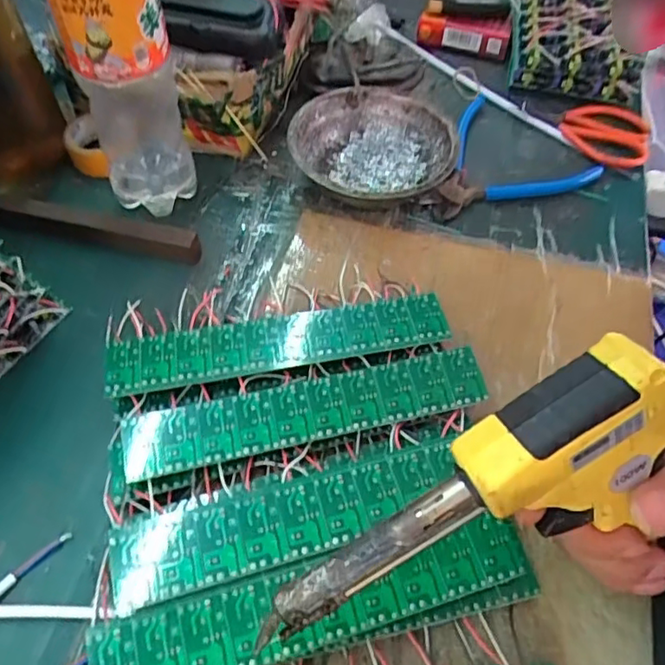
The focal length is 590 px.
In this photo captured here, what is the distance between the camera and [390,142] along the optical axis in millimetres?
501

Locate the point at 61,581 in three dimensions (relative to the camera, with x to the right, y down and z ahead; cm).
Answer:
(-14.0, 12.9, 30.8)

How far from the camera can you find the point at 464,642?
0.295 meters

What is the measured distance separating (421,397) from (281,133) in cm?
29.9

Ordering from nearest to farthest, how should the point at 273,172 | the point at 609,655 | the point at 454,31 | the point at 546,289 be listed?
the point at 609,655 < the point at 546,289 < the point at 273,172 < the point at 454,31

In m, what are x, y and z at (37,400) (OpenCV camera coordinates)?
(-0.186, 0.043, 0.375)

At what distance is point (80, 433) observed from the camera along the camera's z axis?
14.19 inches

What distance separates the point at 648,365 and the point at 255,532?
19.1cm

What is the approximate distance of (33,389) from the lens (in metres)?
0.380

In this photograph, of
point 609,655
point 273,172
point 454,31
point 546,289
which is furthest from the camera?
point 454,31

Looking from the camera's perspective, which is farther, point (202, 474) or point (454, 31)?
point (454, 31)

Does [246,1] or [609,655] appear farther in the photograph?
[246,1]

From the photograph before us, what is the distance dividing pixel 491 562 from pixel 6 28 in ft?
1.512

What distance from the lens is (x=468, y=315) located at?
0.415m

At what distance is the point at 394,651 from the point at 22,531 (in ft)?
0.677

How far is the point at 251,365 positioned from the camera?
346 mm

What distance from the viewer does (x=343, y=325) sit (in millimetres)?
365

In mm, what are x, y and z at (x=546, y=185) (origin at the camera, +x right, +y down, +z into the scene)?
(173, -118, 479)

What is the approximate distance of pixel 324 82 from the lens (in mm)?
541

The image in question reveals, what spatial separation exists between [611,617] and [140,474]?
0.254 metres

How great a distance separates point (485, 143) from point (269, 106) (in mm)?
188

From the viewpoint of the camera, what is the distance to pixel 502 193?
1.568 feet

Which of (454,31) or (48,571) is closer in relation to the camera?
(48,571)
